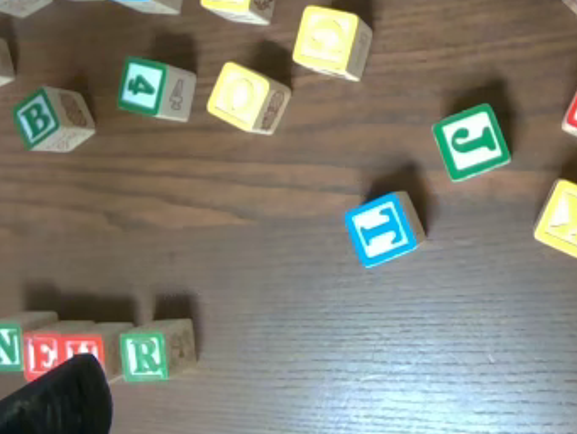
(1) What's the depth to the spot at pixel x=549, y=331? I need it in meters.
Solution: 0.271 meters.
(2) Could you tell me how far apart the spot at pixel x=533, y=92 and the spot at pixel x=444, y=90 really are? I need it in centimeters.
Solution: 4.7 centimeters.
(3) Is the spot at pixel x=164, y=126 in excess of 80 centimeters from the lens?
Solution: No.
